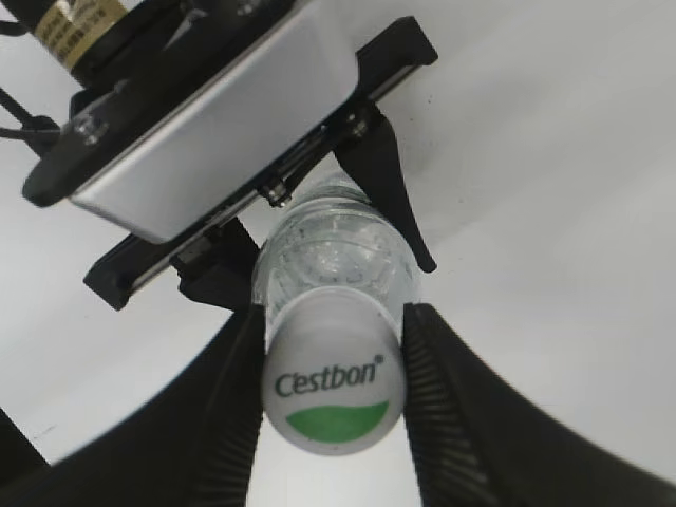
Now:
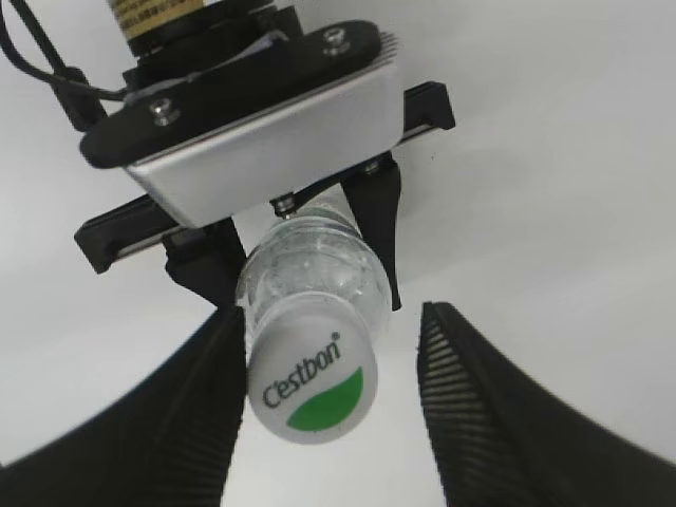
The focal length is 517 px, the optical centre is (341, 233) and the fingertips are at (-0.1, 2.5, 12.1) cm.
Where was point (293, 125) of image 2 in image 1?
[226, 100]
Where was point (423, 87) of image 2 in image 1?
[392, 27]
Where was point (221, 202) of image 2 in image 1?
[179, 206]
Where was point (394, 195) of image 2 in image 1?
[393, 153]
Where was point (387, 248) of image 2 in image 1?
[402, 213]
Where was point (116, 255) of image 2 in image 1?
[131, 288]
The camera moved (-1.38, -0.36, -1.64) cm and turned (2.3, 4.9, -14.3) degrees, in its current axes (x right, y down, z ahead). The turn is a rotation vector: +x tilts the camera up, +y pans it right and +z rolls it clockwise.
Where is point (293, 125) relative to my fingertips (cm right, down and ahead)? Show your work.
Match in image 1: (226, 100)
Lens distortion: small
Without the rotation = (226, 100) rotated by (-2.3, -4.9, 14.3) degrees = (215, 89)
Parallax in x = 215 - 293 = -78 px
Pixels from centre = 215 - 341 = -126 px
Depth = (focal length × move right - pixels from centre × move ahead) / parallax = (517 × (-1.38) - (-126) × (-1.64)) / (-78) = (-713.46 - 206.64) / (-78) = -920.1 / (-78) = 11.8 cm
Right of the camera = (x - centre x) × depth / focal length = (293 - 341) × 11.8 / 517 = -1.1 cm
Down from the camera = (y - centre y) × depth / focal length = (125 - 233) × 11.8 / 517 = -2.5 cm
From the fingertips = (right, down, depth) - fingertips = (-1.1, -2.5, 11.8) - (-0.1, 2.5, 12.1) = (-1.0, -5.0, -0.3) cm
Between the fingers? no
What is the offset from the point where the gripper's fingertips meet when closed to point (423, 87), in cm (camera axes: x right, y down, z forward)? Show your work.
Match in image 1: (392, 27)
Lens distortion: small
Without the rotation = (392, 27) rotated by (-2.3, -4.9, 14.3) degrees = (393, 65)
Parallax in x = 393 - 423 = -30 px
Pixels from centre = 393 - 341 = 52 px
Depth = (focal length × move right - pixels from centre × move ahead) / parallax = (517 × (-1.38) - 52 × (-1.64)) / (-30) = (-713.46 - (-85.28)) / (-30) = -628.18 / (-30) = 20.9 cm
Right of the camera = (x - centre x) × depth / focal length = (423 - 341) × 20.9 / 517 = 3.3 cm
Down from the camera = (y - centre y) × depth / focal length = (87 - 233) × 20.9 / 517 = -5.9 cm
From the fingertips = (right, down, depth) - fingertips = (3.3, -5.9, 20.9) - (-0.1, 2.5, 12.1) = (3.4, -8.4, 8.8) cm
Between the fingers? no
